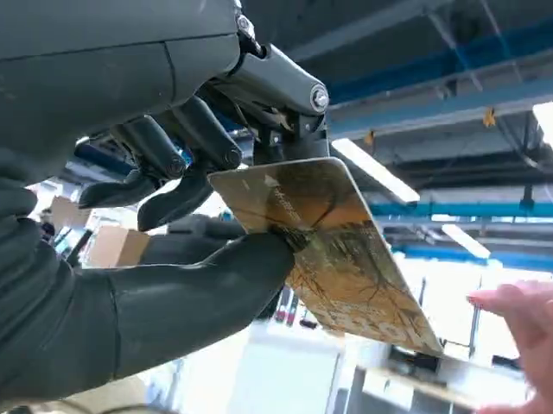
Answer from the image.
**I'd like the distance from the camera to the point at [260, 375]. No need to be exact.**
48 cm

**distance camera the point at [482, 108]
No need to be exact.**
199 cm

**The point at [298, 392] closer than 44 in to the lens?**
Yes

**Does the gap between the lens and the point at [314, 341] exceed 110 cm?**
No

